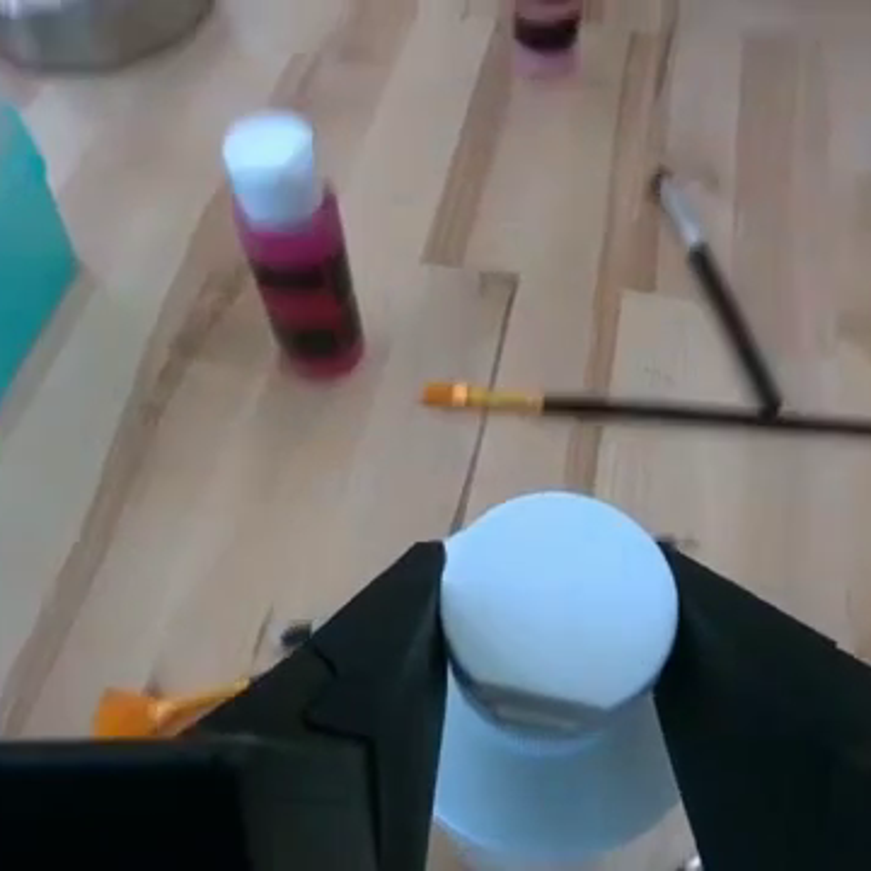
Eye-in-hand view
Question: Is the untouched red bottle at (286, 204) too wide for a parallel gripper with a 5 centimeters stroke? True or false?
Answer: false

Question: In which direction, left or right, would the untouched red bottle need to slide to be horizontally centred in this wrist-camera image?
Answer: right

